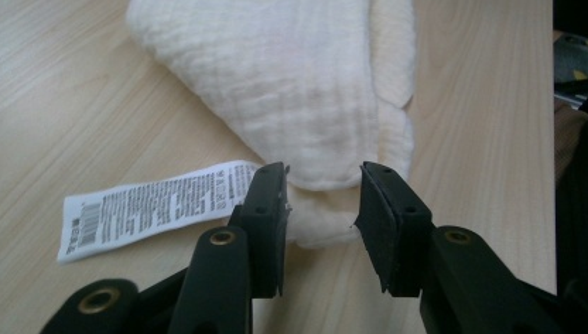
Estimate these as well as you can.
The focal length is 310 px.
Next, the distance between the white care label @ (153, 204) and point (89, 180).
The distance is about 3.2 cm.
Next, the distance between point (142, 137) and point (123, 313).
The distance is about 11.4 cm.
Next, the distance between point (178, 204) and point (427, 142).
The distance is about 12.7 cm.
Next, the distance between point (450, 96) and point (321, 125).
The distance is about 10.0 cm.
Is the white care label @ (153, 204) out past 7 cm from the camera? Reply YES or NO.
YES.
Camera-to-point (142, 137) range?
That's 14.9 cm.
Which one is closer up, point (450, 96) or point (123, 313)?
That would be point (123, 313).
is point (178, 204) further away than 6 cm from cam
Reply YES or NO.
YES.
